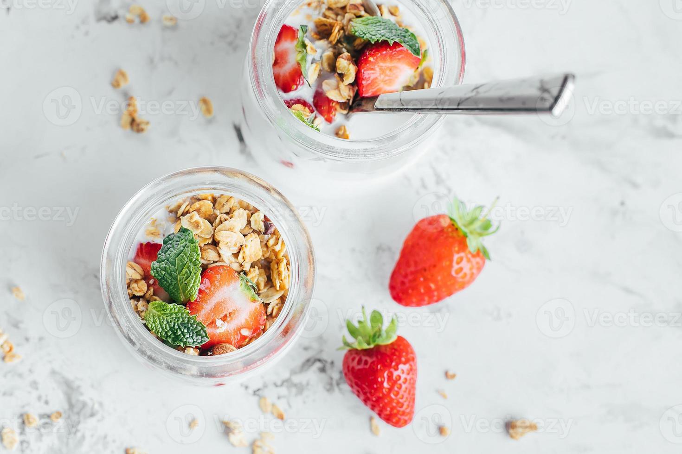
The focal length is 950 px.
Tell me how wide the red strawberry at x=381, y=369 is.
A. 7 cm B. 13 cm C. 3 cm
C. 3 cm

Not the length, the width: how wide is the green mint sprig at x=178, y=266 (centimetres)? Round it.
2 cm.

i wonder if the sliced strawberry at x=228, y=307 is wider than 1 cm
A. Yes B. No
A. Yes

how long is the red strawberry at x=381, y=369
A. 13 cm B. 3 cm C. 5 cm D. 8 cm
C. 5 cm

